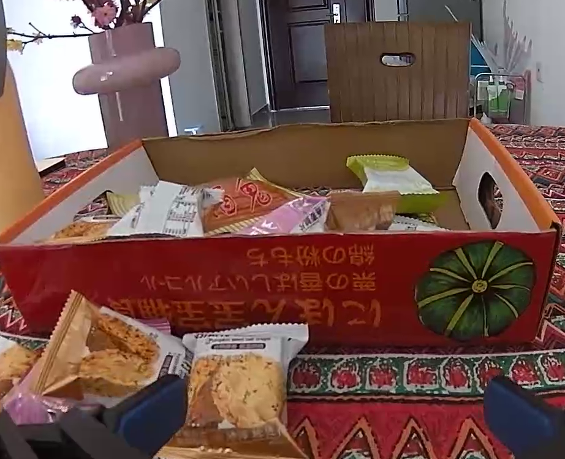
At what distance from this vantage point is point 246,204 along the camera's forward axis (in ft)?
1.17

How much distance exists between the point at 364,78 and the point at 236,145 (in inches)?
33.19

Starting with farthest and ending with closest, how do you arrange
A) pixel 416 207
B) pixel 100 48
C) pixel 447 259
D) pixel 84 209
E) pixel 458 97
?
pixel 458 97
pixel 100 48
pixel 84 209
pixel 416 207
pixel 447 259

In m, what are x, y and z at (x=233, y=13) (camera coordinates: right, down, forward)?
(-0.459, -1.871, 3.626)

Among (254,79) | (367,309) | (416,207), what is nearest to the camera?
(367,309)

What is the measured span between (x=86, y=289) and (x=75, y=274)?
0.43 inches

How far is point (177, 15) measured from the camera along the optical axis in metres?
2.81

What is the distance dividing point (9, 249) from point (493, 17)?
2.78 meters

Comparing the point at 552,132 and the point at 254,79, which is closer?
the point at 552,132

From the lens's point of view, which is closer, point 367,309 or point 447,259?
point 447,259

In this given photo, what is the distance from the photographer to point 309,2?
4320 mm

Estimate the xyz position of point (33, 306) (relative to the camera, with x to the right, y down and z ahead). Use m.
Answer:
(-0.164, 0.045, 0.263)

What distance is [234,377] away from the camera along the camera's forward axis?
0.18 meters

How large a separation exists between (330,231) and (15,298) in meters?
0.21

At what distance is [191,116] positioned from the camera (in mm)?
3092

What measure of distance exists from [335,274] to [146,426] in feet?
0.41

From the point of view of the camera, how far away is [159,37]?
8.523 ft

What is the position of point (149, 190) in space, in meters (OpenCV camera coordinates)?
(-0.096, -0.029, 0.319)

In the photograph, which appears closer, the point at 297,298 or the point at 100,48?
the point at 297,298

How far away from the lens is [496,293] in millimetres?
196

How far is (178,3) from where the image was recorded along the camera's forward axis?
2.80 metres

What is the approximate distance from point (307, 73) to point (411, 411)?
476.2cm

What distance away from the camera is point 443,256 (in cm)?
19.2
